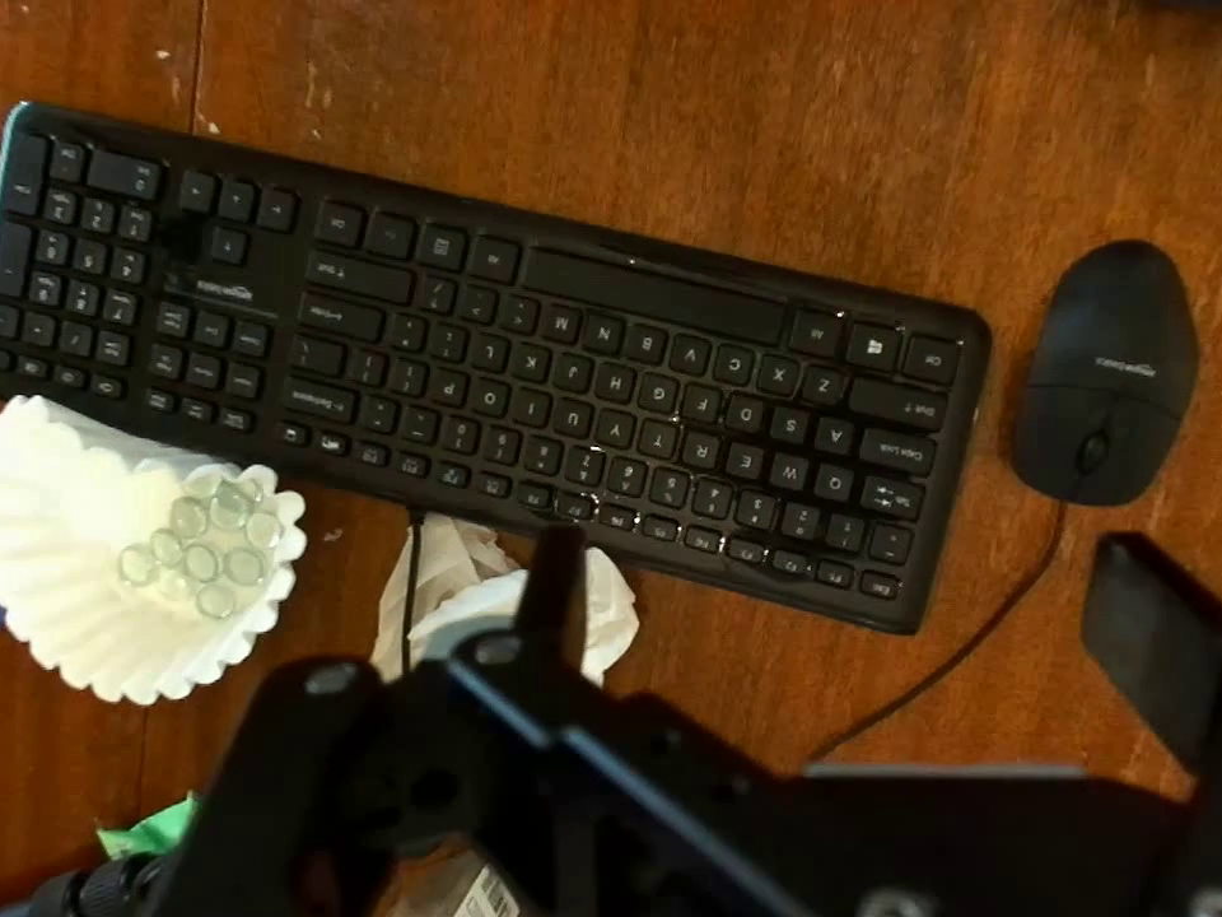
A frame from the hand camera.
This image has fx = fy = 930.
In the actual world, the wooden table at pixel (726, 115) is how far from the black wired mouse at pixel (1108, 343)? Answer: 0.179 m
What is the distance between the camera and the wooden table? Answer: 0.394 m
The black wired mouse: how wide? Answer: 0.061 m
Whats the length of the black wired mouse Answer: 0.106 m
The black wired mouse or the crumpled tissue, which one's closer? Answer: The black wired mouse
